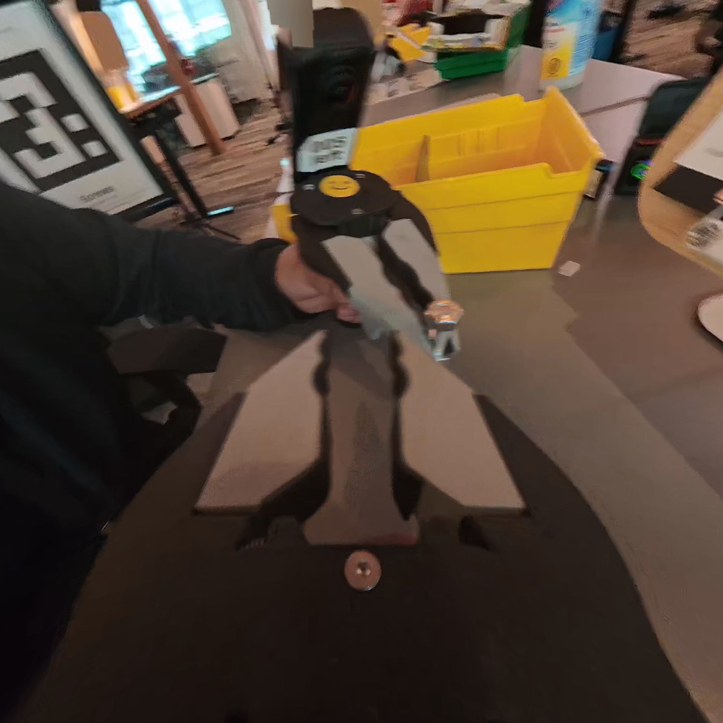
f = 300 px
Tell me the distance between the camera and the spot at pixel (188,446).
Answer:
The depth is 0.076 m.
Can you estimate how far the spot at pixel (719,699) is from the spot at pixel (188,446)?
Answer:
About 0.226 m apart.
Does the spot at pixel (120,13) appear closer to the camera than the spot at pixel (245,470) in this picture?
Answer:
no
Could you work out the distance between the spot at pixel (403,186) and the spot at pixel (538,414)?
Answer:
They're about 0.216 m apart.
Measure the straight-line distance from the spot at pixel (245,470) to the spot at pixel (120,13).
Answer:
Estimated: 6.488 m.
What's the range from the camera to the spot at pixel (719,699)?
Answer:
Looks like 0.123 m.
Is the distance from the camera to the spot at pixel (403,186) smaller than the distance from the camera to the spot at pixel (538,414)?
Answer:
no
